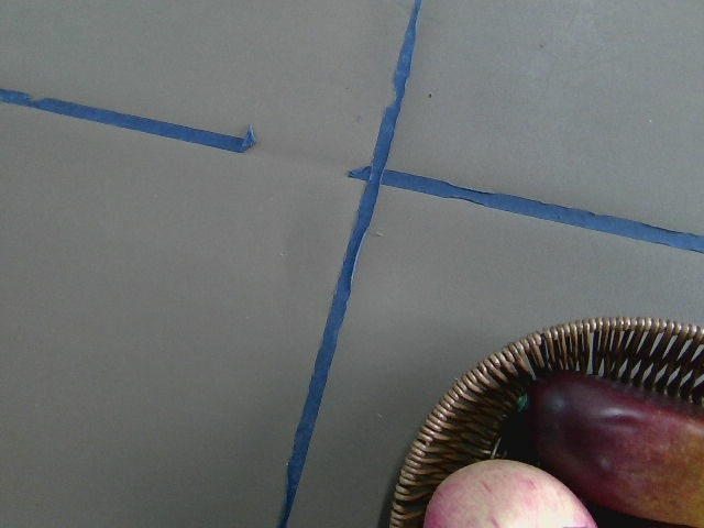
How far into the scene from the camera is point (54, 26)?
0.384 meters

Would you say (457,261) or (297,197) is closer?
(457,261)

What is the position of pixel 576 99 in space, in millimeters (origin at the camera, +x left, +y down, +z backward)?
(-137, -99, -311)

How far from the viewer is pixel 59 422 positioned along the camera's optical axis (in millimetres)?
348

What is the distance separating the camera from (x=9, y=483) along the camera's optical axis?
1.148 feet

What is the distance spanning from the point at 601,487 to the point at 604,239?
0.455 ft

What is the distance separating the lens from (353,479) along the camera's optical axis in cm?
30.9

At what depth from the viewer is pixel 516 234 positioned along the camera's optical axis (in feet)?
1.012

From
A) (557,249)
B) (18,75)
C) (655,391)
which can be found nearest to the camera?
(655,391)

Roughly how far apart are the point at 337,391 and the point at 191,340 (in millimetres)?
103

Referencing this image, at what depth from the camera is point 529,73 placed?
31.7cm

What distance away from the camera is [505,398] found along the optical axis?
0.275 m

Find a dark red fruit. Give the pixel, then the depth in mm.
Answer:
[627, 441], 230 mm

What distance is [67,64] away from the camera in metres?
0.378

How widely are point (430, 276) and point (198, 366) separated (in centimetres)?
16.3

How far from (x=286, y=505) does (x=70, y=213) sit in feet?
0.820

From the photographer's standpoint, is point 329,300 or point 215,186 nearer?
point 329,300

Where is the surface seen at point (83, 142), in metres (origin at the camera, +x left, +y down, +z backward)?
(0.196, -0.087, -0.368)
